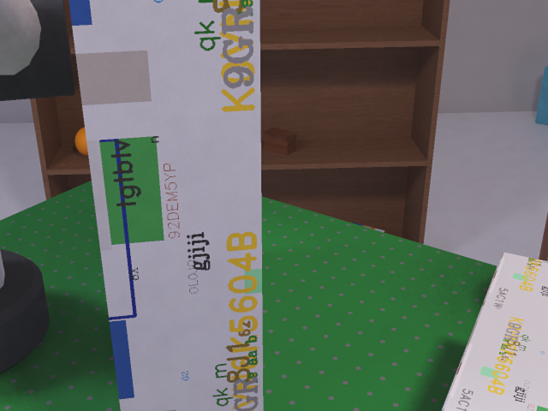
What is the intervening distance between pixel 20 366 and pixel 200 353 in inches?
5.76

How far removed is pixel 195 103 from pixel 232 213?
0.043 metres

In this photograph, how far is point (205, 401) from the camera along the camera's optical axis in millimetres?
278

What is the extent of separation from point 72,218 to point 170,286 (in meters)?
0.293

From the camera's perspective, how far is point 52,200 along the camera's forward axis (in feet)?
1.803

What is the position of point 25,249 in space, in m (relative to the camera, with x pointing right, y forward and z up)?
(-0.175, 0.478, -0.031)

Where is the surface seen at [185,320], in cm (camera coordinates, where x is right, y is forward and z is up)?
(-3.4, 26.0, -4.4)

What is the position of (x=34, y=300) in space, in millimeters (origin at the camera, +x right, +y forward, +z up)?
(-129, 366, -51)

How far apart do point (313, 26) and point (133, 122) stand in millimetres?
1362

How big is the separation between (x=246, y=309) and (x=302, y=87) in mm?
1362

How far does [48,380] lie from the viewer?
0.353 m

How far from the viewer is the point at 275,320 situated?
403mm

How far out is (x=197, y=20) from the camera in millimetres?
213

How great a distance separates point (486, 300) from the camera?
296mm

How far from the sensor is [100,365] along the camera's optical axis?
365mm

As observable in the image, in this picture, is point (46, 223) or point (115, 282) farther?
point (46, 223)

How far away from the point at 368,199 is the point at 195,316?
148.6 centimetres

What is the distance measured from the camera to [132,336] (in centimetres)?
25.8

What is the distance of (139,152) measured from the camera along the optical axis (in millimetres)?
228
